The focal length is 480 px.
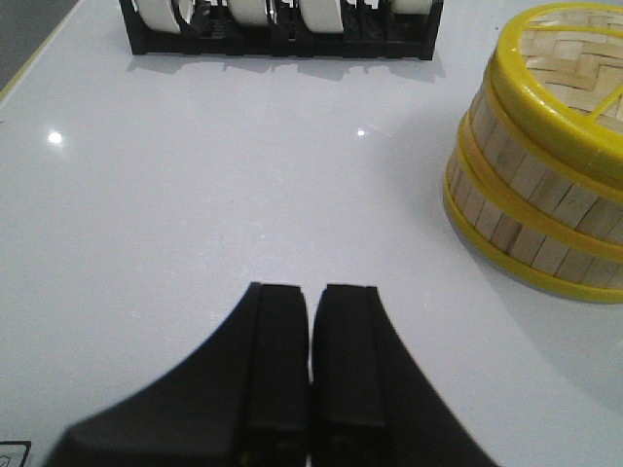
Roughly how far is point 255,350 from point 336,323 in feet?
0.063

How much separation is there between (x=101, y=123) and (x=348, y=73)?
30.1 centimetres

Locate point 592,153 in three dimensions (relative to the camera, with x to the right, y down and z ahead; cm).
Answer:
(16.5, -3.5, 28.3)

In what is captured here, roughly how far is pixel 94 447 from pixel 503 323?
0.346m

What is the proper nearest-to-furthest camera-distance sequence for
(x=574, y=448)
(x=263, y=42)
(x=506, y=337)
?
(x=574, y=448) < (x=506, y=337) < (x=263, y=42)

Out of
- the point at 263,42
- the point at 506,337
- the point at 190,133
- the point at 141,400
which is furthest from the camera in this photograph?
the point at 263,42

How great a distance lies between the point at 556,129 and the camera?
0.967 feet

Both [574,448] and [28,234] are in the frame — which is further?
[28,234]

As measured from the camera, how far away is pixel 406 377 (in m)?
0.084

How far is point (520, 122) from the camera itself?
0.320 m

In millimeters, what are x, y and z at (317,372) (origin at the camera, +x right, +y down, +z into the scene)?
(1, 30, 88)

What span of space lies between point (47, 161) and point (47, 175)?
0.077ft

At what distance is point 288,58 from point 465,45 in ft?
0.823

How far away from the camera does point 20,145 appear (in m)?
0.493

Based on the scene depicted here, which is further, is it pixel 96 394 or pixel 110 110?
pixel 110 110

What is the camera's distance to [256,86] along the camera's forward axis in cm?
58.8

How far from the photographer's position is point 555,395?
1.050ft

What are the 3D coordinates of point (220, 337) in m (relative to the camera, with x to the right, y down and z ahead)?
(-0.017, 0.024, 0.090)

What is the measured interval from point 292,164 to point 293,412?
0.417 m

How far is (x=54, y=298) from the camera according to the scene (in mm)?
363

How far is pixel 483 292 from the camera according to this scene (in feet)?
1.237

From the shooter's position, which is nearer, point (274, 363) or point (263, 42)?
point (274, 363)

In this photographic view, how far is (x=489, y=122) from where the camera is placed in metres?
0.354
